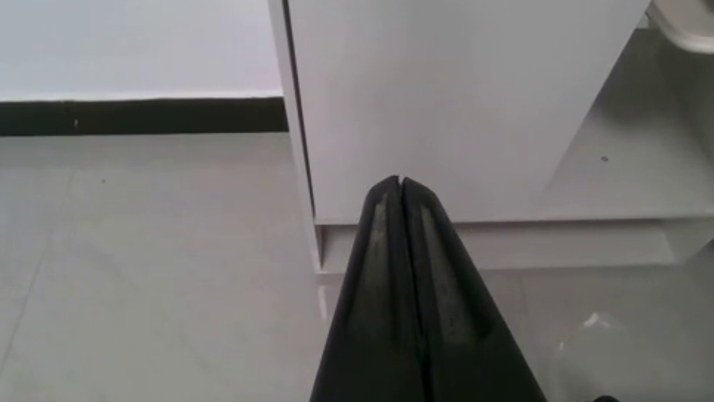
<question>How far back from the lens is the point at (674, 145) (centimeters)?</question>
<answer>50.5 cm</answer>
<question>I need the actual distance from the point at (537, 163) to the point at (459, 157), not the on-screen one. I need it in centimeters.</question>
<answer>6.9 cm</answer>
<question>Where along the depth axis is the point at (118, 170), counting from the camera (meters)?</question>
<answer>0.637 m</answer>
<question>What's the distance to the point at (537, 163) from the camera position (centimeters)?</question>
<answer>40.3 cm</answer>
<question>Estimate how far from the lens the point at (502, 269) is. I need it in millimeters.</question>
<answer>574 mm</answer>
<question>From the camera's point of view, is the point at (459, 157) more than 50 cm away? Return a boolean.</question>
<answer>False</answer>
